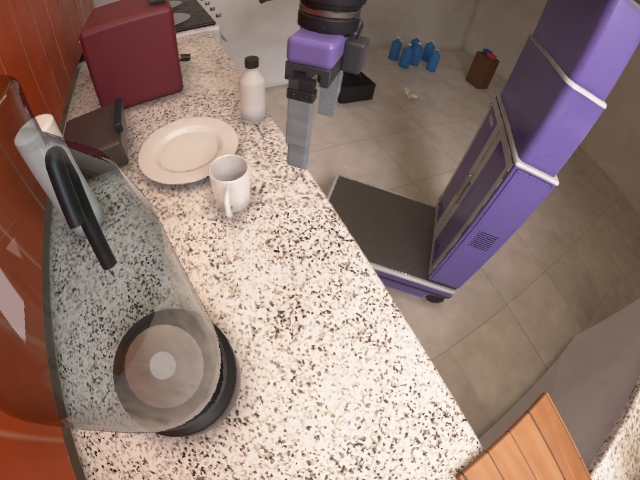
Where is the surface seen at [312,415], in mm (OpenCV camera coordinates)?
(-12, 274, 446)

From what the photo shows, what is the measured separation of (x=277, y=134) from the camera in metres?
0.80

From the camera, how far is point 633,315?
97.1 centimetres

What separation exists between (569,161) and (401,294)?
278.0cm

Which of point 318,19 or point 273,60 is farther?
point 273,60

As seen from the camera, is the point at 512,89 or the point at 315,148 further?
the point at 315,148

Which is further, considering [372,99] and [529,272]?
[372,99]

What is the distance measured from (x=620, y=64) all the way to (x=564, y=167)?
2779 millimetres

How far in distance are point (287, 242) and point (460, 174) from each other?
1051mm

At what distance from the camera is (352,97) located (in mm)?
2483

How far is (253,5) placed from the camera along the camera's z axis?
6.037 feet

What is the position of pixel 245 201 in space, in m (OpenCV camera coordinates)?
(-0.152, -0.079, 0.636)

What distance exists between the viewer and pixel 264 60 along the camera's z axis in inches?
89.90

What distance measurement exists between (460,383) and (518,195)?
38.08 inches

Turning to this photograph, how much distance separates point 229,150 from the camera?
724mm

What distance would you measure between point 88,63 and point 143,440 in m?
0.93

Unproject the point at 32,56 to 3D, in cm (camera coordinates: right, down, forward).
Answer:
(-74.5, -47.5, 48.1)

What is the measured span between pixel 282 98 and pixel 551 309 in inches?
100.50

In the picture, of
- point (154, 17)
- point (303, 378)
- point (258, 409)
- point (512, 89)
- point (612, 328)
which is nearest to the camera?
point (258, 409)

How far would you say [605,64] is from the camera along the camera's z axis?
1.550 feet

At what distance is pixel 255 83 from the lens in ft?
2.38

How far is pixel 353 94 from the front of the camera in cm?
245.9

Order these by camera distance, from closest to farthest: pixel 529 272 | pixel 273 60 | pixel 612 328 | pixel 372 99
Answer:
1. pixel 612 328
2. pixel 529 272
3. pixel 273 60
4. pixel 372 99
